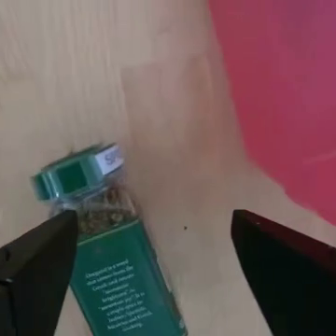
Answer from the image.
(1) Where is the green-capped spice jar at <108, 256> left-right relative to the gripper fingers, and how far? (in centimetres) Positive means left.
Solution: 1.8
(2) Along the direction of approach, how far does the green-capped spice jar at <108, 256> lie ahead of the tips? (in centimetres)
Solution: 1.4
